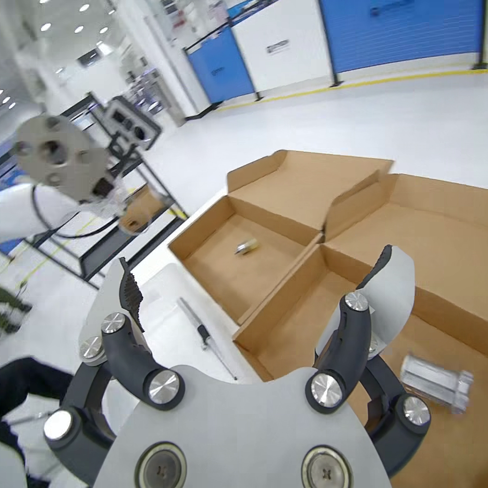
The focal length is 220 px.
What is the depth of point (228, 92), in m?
3.83
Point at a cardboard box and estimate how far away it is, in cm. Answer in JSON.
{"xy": [479, 276], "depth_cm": 26.1}
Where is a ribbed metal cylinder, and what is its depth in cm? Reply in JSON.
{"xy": [433, 381], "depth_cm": 21.9}
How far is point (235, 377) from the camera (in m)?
0.35
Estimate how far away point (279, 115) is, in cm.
285.5
